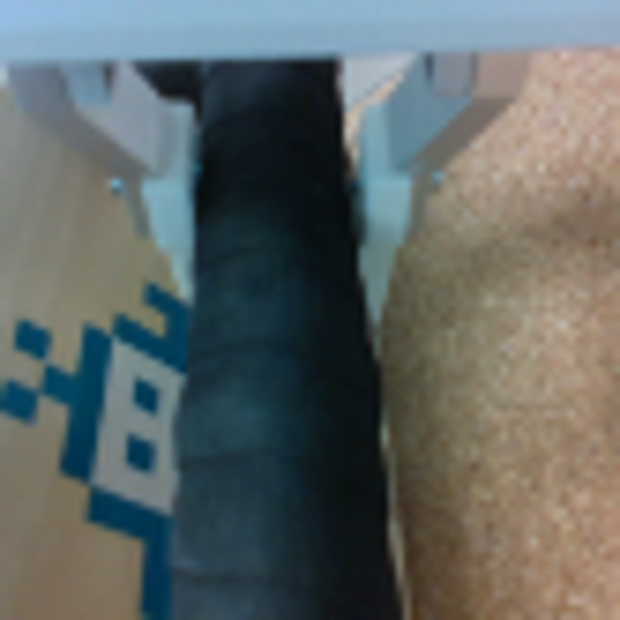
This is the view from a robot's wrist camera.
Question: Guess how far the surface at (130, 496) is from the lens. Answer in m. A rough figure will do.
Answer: 0.17

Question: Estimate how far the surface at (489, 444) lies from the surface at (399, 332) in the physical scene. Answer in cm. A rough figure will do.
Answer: 7

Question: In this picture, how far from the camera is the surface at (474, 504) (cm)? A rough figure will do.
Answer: 26

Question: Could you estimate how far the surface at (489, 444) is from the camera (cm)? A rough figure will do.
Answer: 26

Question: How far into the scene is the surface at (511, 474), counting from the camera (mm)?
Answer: 251

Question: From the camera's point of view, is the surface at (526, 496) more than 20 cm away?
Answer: Yes

